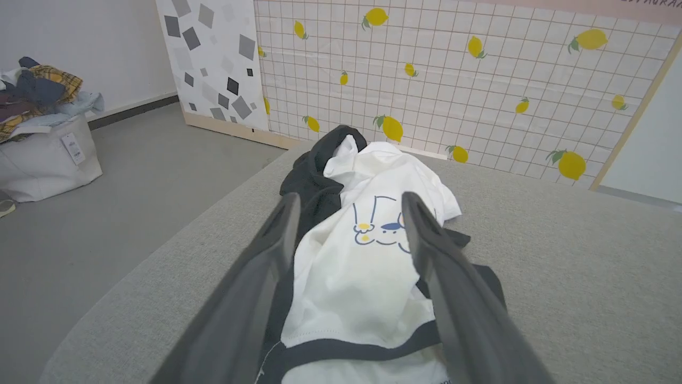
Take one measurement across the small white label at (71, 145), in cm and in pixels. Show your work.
Real size ≈ 10.9 cm
Edges: (66, 135), (81, 161)
Size in the image = √((81 − 66)² + (161 − 135)²) = 30 px
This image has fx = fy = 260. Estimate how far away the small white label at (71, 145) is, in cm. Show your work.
Depth = focal length × real size ÷ size in the image = 260 × 10.9 ÷ 30 = 94.5 cm
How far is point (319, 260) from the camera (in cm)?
20.6
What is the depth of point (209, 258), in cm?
28.3
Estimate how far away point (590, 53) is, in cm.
67.3
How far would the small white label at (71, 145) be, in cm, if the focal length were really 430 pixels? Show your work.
Depth = focal length × real size ÷ size in the image = 430 × 10.9 ÷ 30 = 156.2 cm
